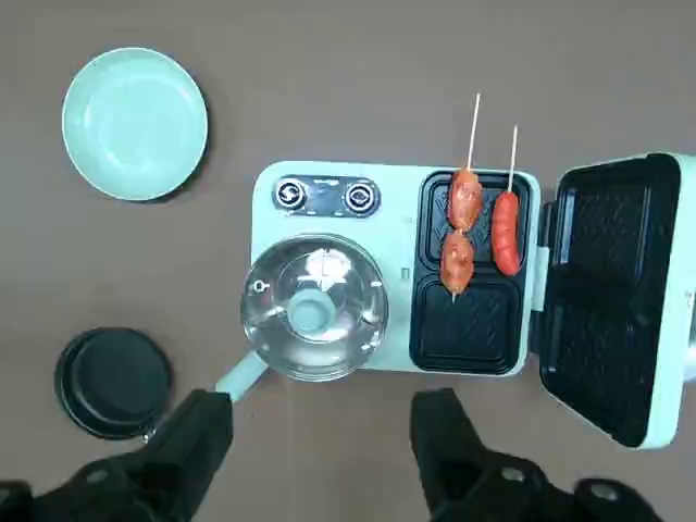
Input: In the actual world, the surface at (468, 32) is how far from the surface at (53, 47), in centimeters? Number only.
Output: 56.6
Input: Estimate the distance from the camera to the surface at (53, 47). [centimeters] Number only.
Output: 57.7
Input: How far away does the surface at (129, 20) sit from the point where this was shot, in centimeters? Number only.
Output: 57.0
